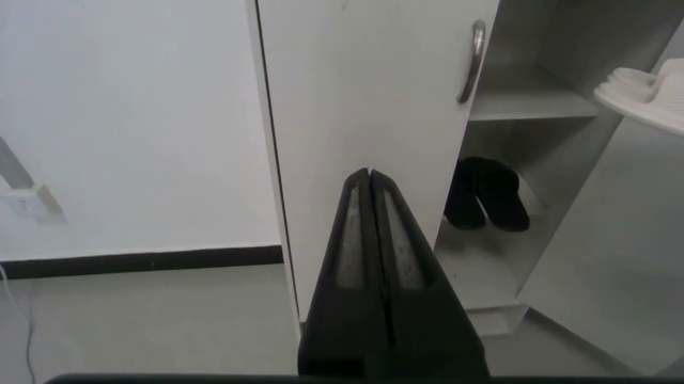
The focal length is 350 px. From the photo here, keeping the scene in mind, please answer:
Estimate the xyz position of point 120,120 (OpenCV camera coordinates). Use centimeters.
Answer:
(-42.4, -14.7, 67.1)

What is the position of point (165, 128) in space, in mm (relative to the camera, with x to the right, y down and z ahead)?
(-347, -134, 690)

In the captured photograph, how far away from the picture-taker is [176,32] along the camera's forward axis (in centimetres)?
58.5

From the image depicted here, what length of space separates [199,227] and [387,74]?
664 millimetres

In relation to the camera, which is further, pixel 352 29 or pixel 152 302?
pixel 152 302

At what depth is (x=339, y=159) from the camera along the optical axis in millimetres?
439

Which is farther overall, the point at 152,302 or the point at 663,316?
the point at 152,302

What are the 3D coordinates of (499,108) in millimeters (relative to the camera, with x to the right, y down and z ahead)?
(230, -127, 503)

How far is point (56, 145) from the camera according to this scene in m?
0.693

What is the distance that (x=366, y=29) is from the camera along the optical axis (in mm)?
344

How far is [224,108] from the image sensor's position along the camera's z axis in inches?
26.52

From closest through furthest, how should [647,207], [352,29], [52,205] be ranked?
1. [352,29]
2. [647,207]
3. [52,205]

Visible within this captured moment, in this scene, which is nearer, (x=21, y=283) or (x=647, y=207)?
(x=647, y=207)

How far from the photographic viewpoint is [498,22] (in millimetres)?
622

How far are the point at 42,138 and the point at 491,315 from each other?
1.046 metres

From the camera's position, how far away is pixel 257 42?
336mm

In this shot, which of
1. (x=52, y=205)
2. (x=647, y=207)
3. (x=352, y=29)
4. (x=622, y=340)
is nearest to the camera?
(x=352, y=29)

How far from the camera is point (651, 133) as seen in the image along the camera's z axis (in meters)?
0.453

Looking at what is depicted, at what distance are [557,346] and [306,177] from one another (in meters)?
0.765

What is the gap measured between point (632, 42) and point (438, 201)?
0.326 m

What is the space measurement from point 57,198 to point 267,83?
700 mm

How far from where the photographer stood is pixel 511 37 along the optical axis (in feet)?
2.104

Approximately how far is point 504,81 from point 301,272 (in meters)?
0.466
